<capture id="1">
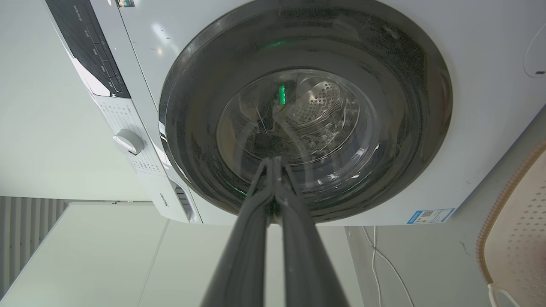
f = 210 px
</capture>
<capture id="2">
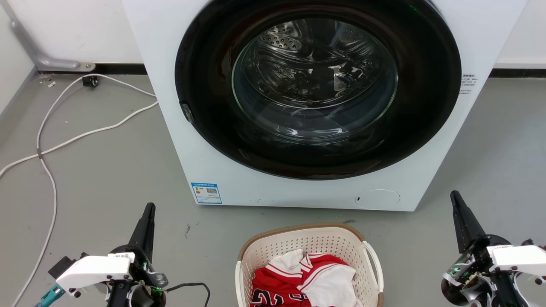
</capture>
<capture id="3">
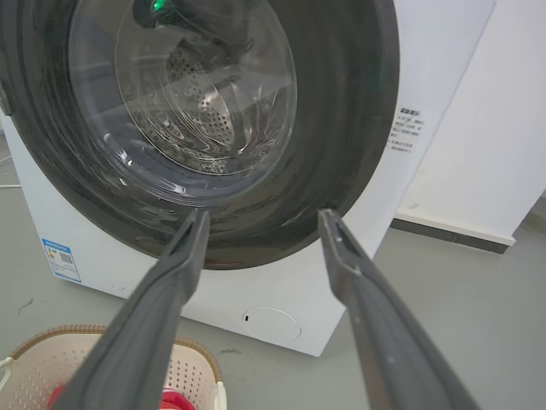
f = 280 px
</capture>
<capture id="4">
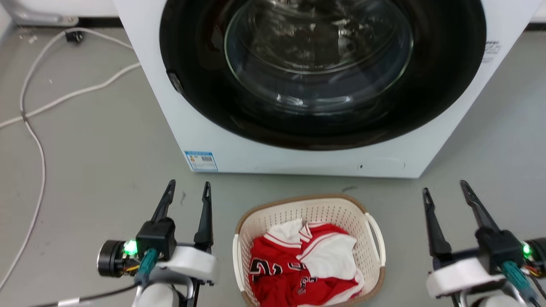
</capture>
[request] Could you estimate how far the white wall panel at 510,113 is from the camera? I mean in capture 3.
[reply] 32.1 inches.
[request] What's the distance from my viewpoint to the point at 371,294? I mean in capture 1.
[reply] 44.9 inches.
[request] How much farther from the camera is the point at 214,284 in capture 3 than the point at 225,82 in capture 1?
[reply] 8.1 inches.
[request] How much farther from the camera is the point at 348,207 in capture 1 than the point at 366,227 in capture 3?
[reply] 4.2 inches.
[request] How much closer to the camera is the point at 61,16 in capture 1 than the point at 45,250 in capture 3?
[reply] 10.1 inches.
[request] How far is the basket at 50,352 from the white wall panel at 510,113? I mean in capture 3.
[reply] 47.5 inches.
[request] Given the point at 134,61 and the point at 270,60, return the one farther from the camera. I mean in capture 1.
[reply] The point at 134,61.
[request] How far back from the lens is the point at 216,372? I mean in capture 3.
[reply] 15.8 inches.
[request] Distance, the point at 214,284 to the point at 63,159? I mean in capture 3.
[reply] 12.4 inches.
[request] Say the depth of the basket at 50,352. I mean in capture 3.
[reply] 15.8 inches.
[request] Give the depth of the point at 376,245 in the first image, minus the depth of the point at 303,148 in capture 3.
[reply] 29.8 inches.
